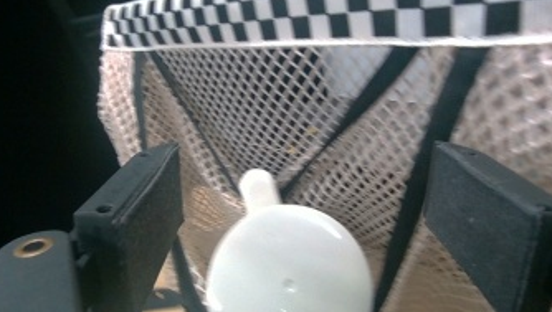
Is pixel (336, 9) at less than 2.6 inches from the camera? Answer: No.
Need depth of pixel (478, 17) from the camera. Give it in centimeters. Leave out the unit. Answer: 9
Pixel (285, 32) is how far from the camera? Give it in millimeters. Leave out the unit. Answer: 141
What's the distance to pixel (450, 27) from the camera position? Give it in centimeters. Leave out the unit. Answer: 10
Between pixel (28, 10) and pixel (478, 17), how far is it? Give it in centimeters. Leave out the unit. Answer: 124
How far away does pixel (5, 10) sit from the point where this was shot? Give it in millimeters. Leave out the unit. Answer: 972
